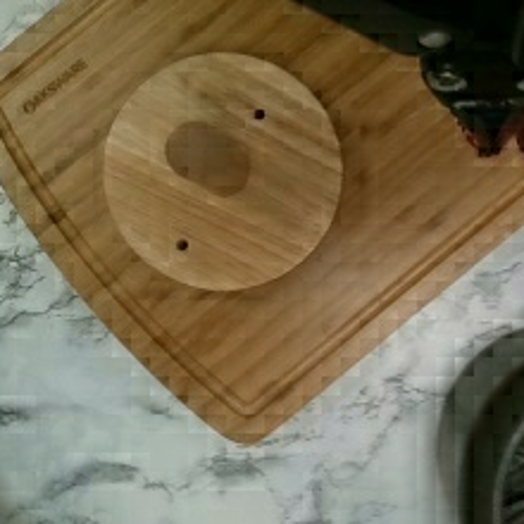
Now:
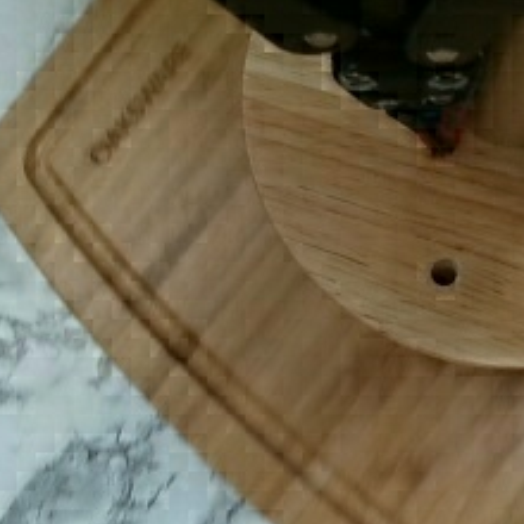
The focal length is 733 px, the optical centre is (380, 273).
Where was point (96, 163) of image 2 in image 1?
[25, 111]
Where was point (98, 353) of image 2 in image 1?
[11, 207]
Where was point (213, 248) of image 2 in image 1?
[81, 171]
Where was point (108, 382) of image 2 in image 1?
[14, 223]
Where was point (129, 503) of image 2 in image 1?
[18, 285]
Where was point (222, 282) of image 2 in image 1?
[83, 188]
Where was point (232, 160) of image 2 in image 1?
[98, 128]
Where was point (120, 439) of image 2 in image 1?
[17, 253]
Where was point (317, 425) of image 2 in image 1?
[118, 266]
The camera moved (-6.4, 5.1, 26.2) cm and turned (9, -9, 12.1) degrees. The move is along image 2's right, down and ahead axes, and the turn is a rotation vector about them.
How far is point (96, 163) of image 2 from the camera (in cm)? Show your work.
In image 1: (25, 111)
Lens distortion: small
With the camera's turn undone = (25, 111) rotated by (-9, 9, -12.1) degrees = (149, 294)
Shift in y = 294 - 163 = 131 px
Pixels from centre = 294 - 273 = 21 px
Depth = (focal length · move down - pixels from centre · move ahead) / shift = (733 · 5.1 - 21 · 26.2) / 131 = (3738.3 - 550.2) / 131 = 3188.1 / 131 = 24.3 cm
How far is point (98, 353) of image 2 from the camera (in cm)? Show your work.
In image 1: (11, 207)
Lens distortion: small
With the camera's turn undone = (11, 207) rotated by (-9, 9, -12.1) degrees = (150, 385)
Shift in x = 150 - 98 = 52 px
Pixels from centre = 150 - 380 = -230 px
Depth = (focal length · move right - pixels from centre · move ahead) / shift = (733 · (-6.4) - (-230) · 26.2) / 52 = (-4691.2 - (-6026)) / 52 = 1334.8 / 52 = 25.7 cm
